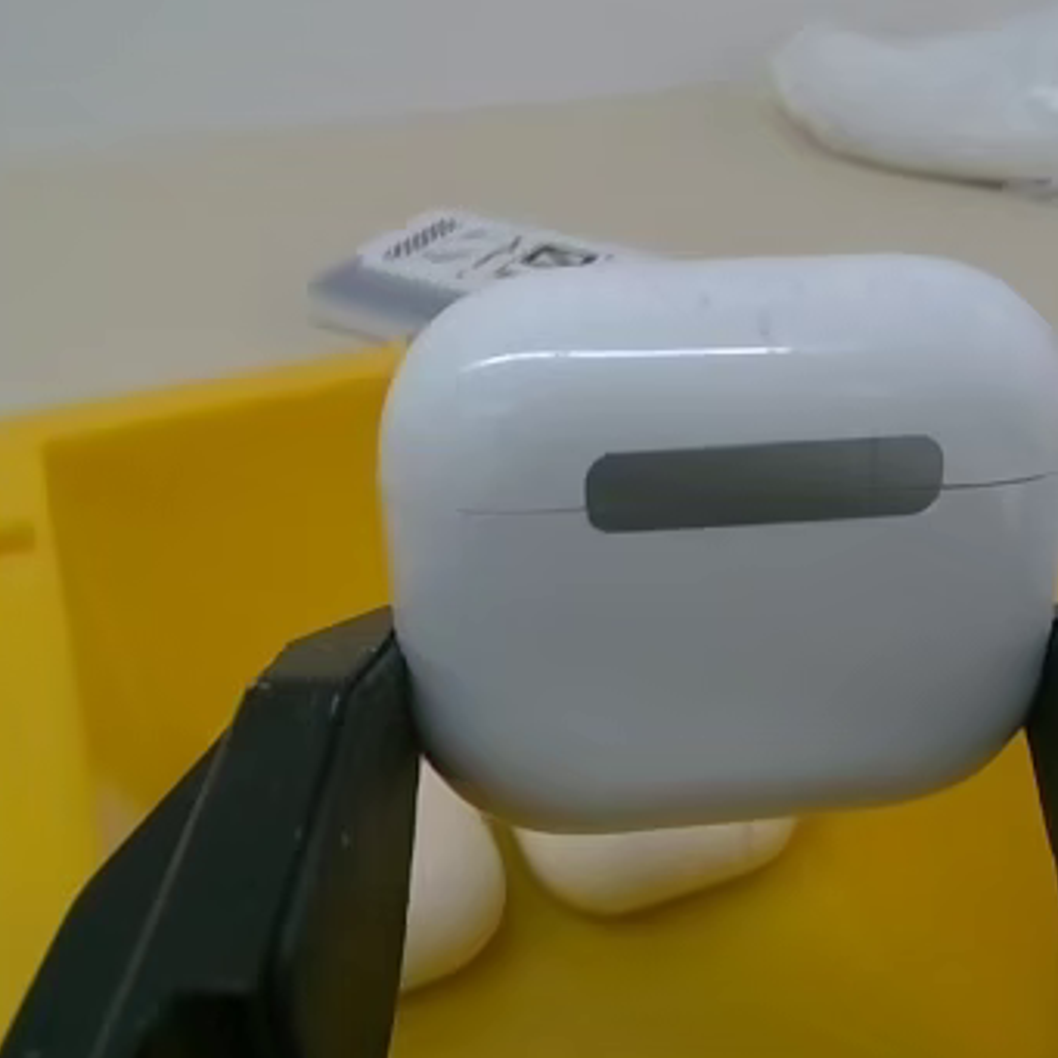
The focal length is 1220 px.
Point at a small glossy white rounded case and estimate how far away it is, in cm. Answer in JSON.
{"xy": [724, 516], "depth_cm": 8.5}
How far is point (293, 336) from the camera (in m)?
0.349
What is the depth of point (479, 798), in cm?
9.5
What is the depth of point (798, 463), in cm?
8.3
